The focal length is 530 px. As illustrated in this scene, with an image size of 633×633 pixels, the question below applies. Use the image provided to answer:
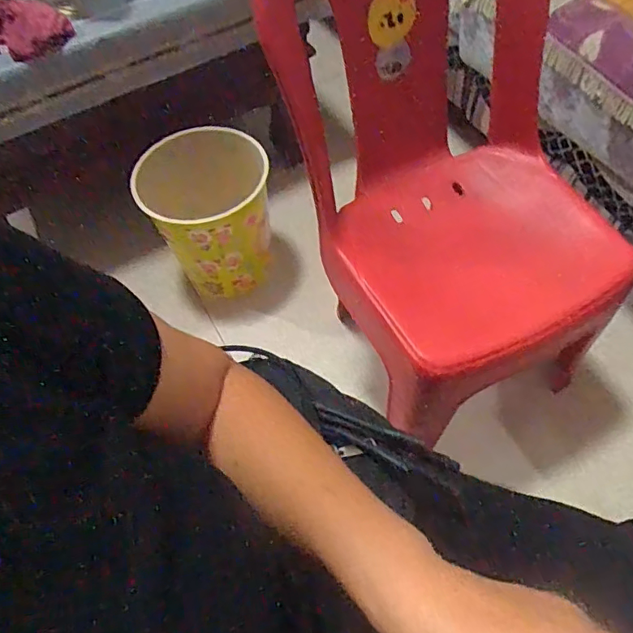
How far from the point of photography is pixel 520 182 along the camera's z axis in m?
0.758

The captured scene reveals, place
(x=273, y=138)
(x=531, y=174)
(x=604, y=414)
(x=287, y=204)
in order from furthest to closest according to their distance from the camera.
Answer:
1. (x=287, y=204)
2. (x=273, y=138)
3. (x=604, y=414)
4. (x=531, y=174)

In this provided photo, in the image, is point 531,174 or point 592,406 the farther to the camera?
point 592,406

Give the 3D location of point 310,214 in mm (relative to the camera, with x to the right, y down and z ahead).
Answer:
(-13, -223, 1162)

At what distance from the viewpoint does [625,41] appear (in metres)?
0.705

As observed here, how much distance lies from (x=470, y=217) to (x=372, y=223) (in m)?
0.147

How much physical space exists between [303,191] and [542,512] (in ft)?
2.571

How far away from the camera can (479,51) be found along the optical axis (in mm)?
941

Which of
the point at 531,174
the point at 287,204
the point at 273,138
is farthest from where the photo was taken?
the point at 287,204

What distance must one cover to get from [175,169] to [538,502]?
76.8cm

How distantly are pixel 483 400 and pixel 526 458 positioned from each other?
12.6 centimetres

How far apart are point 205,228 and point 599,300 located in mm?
563

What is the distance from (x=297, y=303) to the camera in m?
1.070

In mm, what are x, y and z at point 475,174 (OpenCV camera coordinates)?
(228, -204, 760)

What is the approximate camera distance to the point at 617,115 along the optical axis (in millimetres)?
745

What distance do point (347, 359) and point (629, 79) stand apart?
65.7cm

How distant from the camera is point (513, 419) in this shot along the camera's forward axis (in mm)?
917

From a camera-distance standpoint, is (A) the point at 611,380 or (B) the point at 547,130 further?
(A) the point at 611,380

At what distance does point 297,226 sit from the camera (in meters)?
1.186

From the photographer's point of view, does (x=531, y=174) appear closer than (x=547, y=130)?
Yes

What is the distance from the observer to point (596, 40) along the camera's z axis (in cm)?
71.7

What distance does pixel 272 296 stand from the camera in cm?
106.7

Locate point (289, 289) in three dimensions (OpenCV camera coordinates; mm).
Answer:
(-54, -54, 1063)
